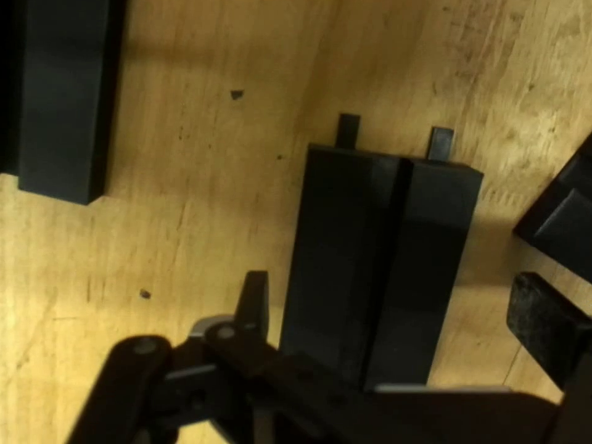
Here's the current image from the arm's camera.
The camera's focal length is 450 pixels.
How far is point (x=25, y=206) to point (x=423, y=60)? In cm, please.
16.6 centimeters.
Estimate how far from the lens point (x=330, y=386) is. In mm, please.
88 millimeters.
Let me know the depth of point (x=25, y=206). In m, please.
0.186 meters.
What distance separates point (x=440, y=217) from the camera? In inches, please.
6.8 inches.
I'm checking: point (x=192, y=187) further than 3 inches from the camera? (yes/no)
Yes.
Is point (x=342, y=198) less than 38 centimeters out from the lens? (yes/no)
Yes.
